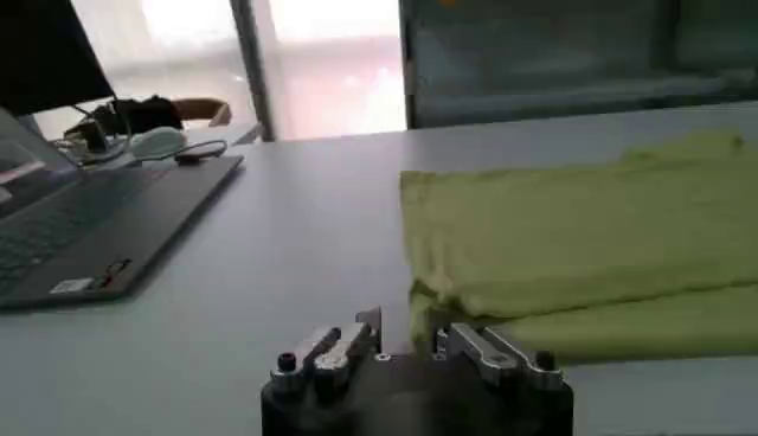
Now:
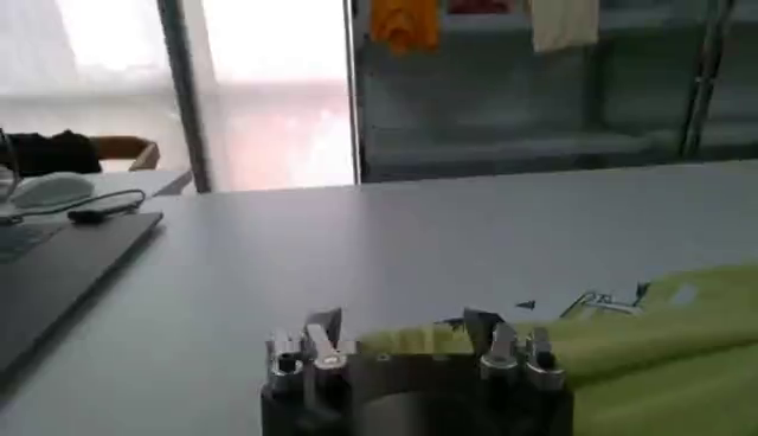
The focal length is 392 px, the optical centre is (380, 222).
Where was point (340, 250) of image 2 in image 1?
[383, 181]
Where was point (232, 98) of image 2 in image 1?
[292, 59]
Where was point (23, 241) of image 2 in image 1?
[147, 177]
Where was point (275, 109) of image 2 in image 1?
[332, 66]
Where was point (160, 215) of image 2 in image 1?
[240, 158]
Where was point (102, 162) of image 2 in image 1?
[184, 122]
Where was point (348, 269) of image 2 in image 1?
[388, 194]
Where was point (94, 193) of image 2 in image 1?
[187, 144]
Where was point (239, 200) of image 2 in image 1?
[302, 147]
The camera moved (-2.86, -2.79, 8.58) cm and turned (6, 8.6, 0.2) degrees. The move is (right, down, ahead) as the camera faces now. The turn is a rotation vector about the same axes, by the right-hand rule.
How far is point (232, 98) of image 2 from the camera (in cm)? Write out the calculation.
Same point in image 1: (292, 59)
Lens distortion: small
Corrected for the turn = (292, 59) rotated by (-6, -8.6, -0.2) degrees = (232, 100)
Parallax in y = 100 − 98 = 2 px, too small to triangulate
Depth ≈ 164.1 cm
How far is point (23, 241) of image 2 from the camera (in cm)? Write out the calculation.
Same point in image 1: (147, 177)
Lens distortion: small
Corrected for the turn = (147, 177) rotated by (-6, -8.6, -0.2) degrees = (61, 217)
Parallax in x = 61 − 23 = 38 px
Pixels from centre = 61 − 380 = -319 px
Depth = (focal length × move right − pixels from centre × move ahead) / parallax = (392 × (-2.86) − (-319) × 8.58) / 38 = (-1121.12 − (-2737.02)) / 38 = 1615.9 / 38 = 42.5 cm
